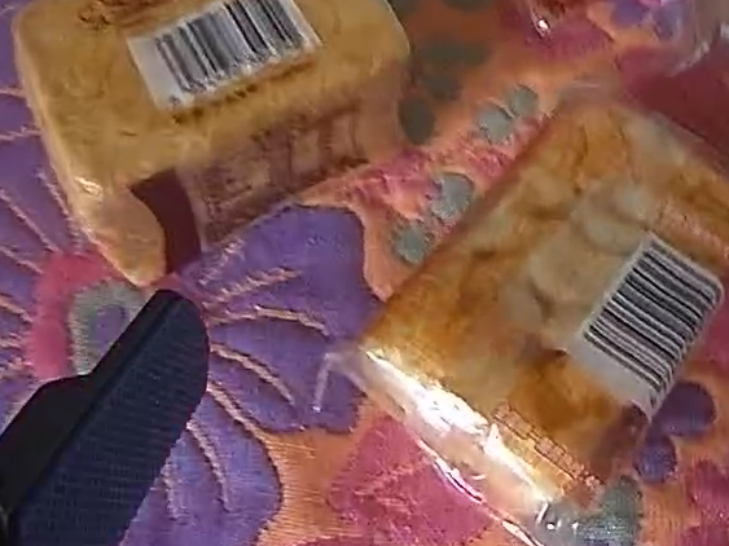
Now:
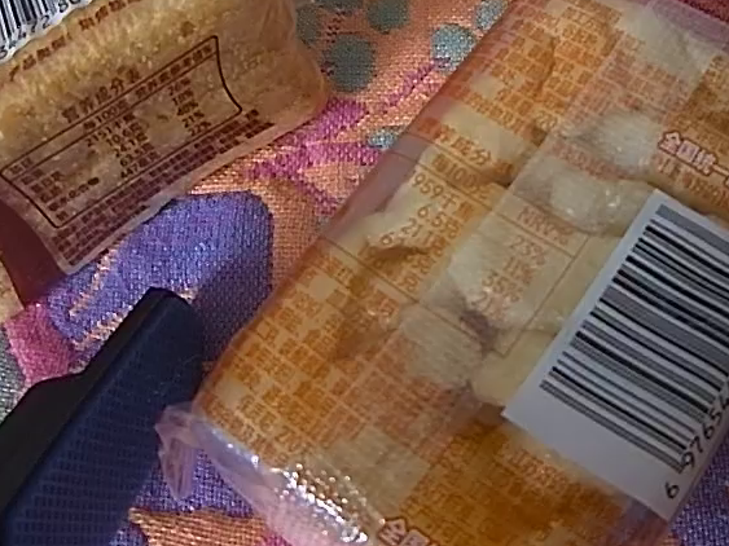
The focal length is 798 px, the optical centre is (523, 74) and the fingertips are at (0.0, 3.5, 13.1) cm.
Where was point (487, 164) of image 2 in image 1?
[550, 205]
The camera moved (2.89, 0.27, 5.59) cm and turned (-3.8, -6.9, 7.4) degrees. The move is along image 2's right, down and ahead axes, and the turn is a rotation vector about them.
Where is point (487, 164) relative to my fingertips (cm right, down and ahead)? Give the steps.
Same point in image 1: (550, 205)
Lens distortion: small
With the camera's turn undone = (550, 205) rotated by (3.8, 6.9, -7.4) degrees = (660, 142)
Disparity in x = 660 − 487 = 173 px
Pixels from centre = 660 − 523 = 137 px
Depth = (focal length × move right − pixels from centre × move ahead) / disparity = (798 × 2.89 − 137 × 5.59) / 173 = (2306.22 − 765.83) / 173 = 1540.39 / 173 = 8.9 cm
Right of the camera = (x − centre x) × depth / focal length = (487 − 523) × 8.9 / 798 = -0.4 cm
Down from the camera = (y − centre y) × depth / focal length = (164 − 74) × 8.9 / 798 = 1.0 cm
From the fingertips = (right, down, depth) − fingertips = (-0.4, 1.0, 8.9) − (0.0, 3.5, 13.1) = (-0.4, -2.5, -4.2) cm
Between the fingers? no
